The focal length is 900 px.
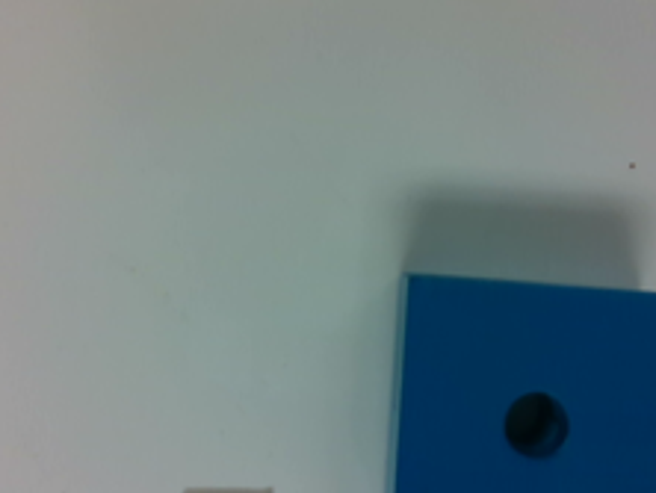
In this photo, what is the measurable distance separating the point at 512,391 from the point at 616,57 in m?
0.100

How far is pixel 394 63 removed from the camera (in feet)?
0.844

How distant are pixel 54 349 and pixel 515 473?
0.131 metres

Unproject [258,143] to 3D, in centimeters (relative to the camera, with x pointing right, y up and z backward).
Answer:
(-2.0, 2.9, -25.7)

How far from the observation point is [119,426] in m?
0.256

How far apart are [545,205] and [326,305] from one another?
0.223 ft

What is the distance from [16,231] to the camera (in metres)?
0.256

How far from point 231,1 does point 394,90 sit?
0.170ft

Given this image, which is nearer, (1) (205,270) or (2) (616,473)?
(2) (616,473)

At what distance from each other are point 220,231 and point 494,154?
8.1 centimetres

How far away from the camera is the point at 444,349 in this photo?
228 mm

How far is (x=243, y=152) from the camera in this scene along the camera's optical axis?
0.842 ft

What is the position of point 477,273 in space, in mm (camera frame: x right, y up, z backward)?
(42, -8, -257)

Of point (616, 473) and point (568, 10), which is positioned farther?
point (568, 10)

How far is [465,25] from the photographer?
0.258 m

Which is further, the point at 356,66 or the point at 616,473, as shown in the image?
the point at 356,66

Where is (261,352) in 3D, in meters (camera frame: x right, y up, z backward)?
(-0.019, -0.030, -0.256)

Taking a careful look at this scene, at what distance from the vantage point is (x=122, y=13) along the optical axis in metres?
0.256

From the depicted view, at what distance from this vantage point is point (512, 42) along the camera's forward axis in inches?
10.14

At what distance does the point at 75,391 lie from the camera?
10.07 inches

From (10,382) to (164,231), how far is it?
0.061 m
